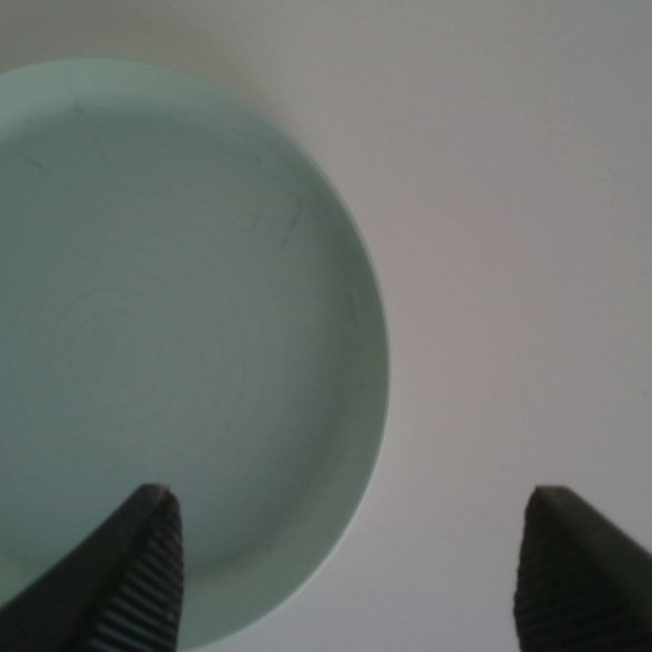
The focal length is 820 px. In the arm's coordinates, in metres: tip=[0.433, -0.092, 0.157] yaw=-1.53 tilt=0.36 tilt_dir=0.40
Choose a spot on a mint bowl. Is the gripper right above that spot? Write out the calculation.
Mint bowl: at (98, 345)
Where the gripper would land: (384, 425)
Error right in the picture ≈ -0.097 m
Error up in the picture ≈ 0.025 m
Picture right, in the arm's axes = (cos(yaw), sin(yaw)) = (cos(-1.53), sin(-1.53)) = (0.041, -0.999)
Picture up, in the arm's axes = (-sin(yaw), cos(yaw)) = (0.999, 0.041)
Move = error right × picture right + error up × picture up = -0.097 × (0.041, -0.999) + 0.025 × (0.999, 0.041) = (0.021, 0.098) m
Target = tip + move = (0.433, -0.092) + (0.021, 0.098) = (0.454, 0.006) m
Length of the move = √(0.021² + 0.098²) = 0.100 m
Lined up (within 0.02 m)? 0.100 ≥ 0.02, so no
